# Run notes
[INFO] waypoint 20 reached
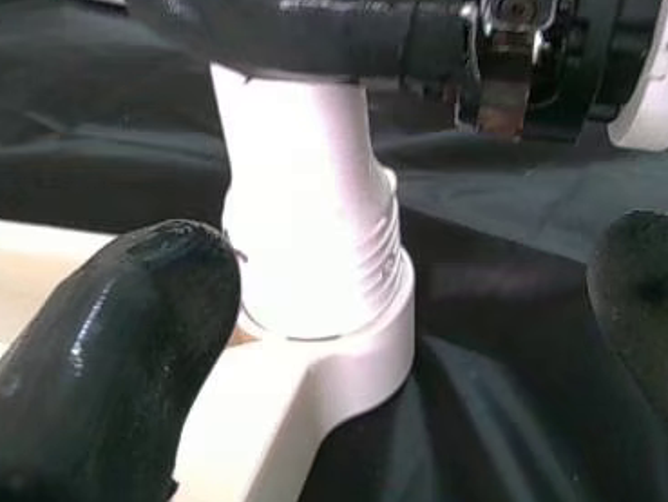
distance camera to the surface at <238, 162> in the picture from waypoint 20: 192 mm
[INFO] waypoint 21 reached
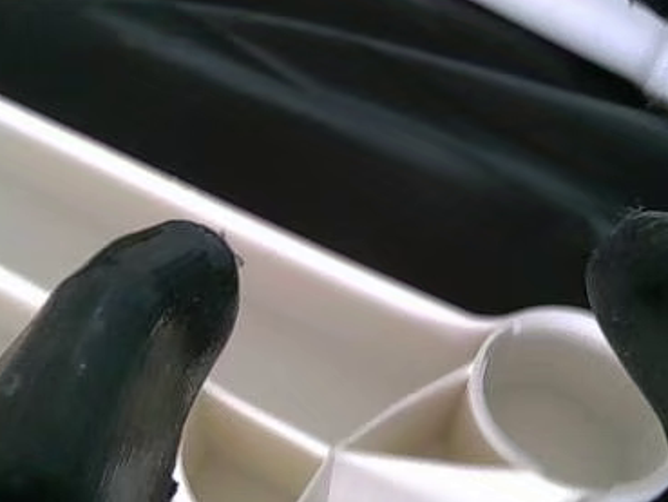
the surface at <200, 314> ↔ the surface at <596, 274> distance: 54 mm
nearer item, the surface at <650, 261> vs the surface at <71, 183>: the surface at <650, 261>
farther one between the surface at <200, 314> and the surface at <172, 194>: the surface at <172, 194>
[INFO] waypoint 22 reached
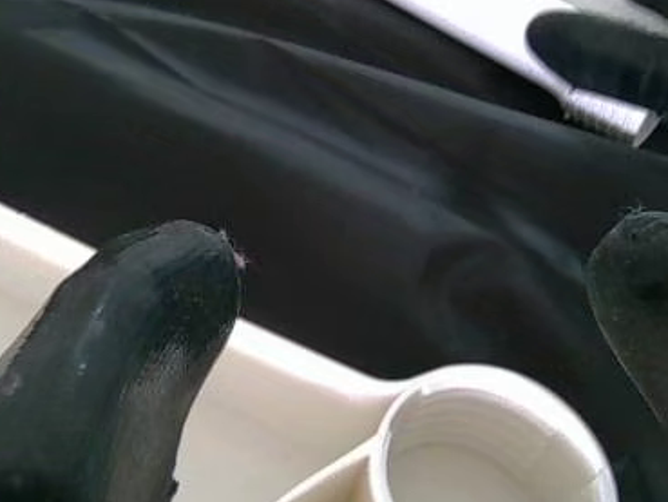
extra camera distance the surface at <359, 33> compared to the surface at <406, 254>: 94 mm
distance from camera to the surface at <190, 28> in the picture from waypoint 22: 321 mm
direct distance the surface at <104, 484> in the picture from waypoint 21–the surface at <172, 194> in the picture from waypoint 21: 200 mm
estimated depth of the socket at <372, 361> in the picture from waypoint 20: 219 mm
